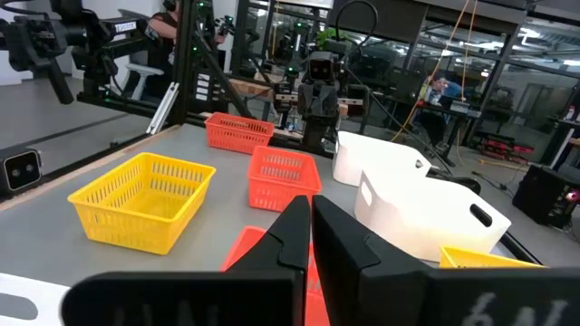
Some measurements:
Tell me: the surface at [82, 175] or the surface at [120, 180], which is nearer the camera?
[1] the surface at [120, 180] [2] the surface at [82, 175]
1
Tell me: the surface at [167, 260] or the surface at [334, 249], which is nearer the camera?
[1] the surface at [167, 260] [2] the surface at [334, 249]
2
Tell me: the surface at [332, 81] or the surface at [106, 216], which is nearer the camera?
[1] the surface at [332, 81] [2] the surface at [106, 216]
2
Depth reading at the surface at [286, 245]?
[1] 1.8 inches [2] 2.6 inches
2
Please determine how far apart the surface at [167, 260] and the surface at [332, 81] are.
[1] 8.1 inches [2] 17.1 inches
2
How far apart are the surface at [106, 216] and the surface at [286, 245] in real space, point to point?
[1] 62.1 inches [2] 21.7 inches [3] 36.7 inches [4] 12.8 inches
4
